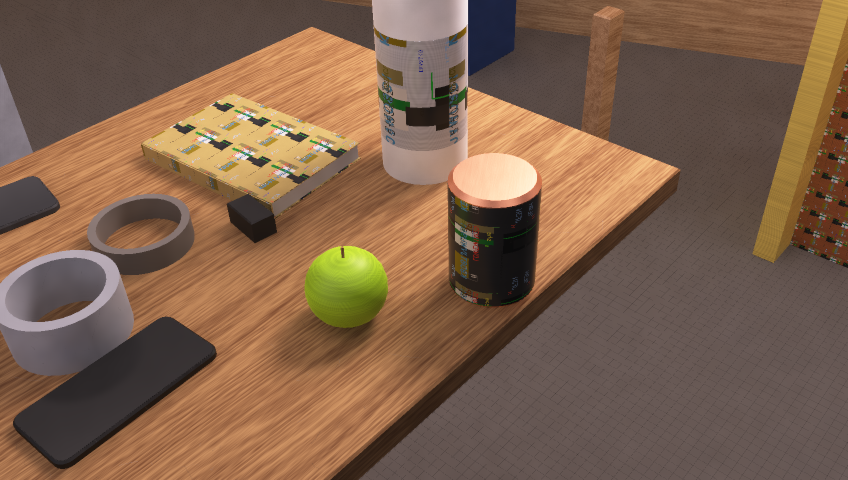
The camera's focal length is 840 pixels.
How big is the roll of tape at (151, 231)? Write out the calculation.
True span ≈ 8.8 cm
Edges: (91, 247), (191, 222)
Span in pixels = √((191 - 91)² + (247 - 222)²) = 103 px
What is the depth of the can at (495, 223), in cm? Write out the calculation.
True span ≈ 12.6 cm
Edges: (495, 153), (495, 307)
Span in pixels = 307 - 153 = 154 px
Distance = focal length · true span / span in pixels = 840 · 12.6 / 154 = 68.7 cm
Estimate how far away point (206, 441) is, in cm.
60.2
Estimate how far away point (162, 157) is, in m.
0.874
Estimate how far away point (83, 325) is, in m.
0.639
